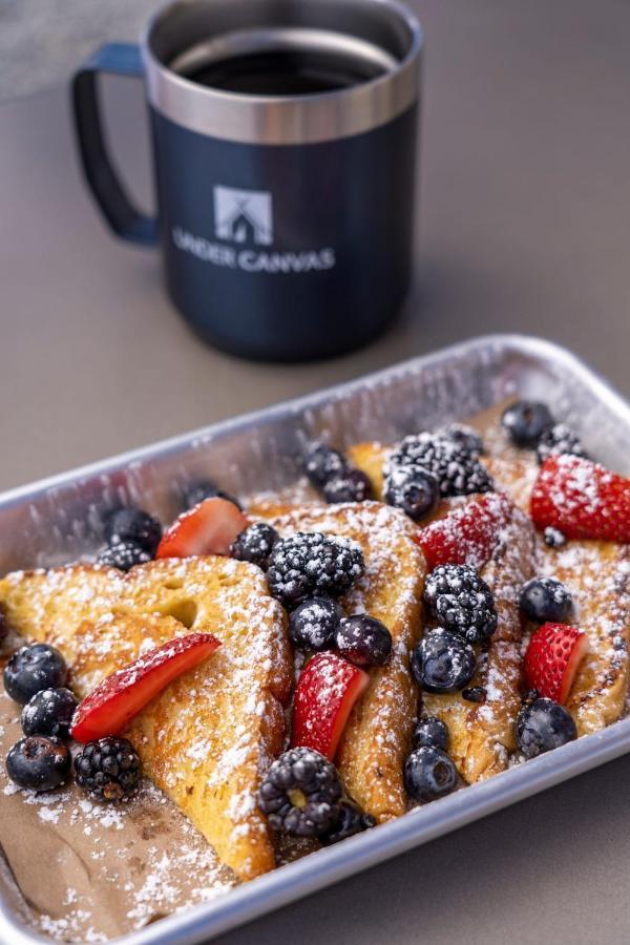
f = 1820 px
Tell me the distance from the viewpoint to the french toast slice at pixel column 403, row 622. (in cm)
Maybe 47 centimetres.
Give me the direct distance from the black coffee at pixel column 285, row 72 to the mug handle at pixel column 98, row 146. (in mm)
Around 76 millimetres, point to point.
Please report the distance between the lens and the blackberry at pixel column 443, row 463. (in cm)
Depth: 52 centimetres.
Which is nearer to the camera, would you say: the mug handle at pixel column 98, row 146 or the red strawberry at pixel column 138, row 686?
The red strawberry, by the look of it.
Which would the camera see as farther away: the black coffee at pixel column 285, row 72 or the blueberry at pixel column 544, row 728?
The black coffee, by depth.
